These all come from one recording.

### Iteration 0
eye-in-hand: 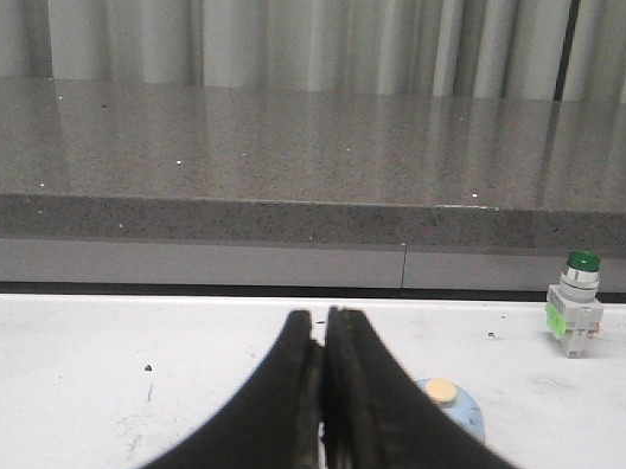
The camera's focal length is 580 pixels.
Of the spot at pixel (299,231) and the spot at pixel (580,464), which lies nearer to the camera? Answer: spot at pixel (580,464)
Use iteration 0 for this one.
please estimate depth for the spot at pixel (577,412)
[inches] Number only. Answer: 16.0

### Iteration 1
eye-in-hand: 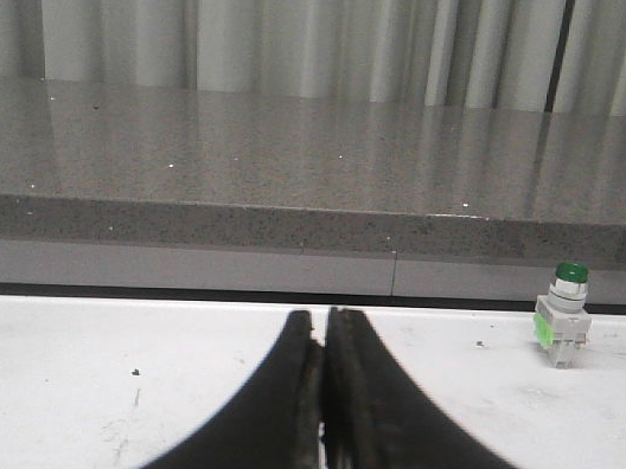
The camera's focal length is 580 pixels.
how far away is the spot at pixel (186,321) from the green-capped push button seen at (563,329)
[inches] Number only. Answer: 12.2
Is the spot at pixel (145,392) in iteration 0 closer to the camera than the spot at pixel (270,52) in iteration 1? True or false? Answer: true
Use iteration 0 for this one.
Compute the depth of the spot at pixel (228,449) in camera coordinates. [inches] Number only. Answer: 2.7
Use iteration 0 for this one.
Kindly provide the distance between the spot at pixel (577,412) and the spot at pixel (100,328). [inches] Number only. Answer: 14.6
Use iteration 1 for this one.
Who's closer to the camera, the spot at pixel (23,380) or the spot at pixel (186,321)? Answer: spot at pixel (23,380)
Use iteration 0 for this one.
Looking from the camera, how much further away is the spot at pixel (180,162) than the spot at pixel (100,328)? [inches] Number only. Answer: 4.7
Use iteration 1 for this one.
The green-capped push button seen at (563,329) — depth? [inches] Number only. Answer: 17.9
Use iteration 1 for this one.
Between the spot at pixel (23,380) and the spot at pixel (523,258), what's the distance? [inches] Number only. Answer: 16.5
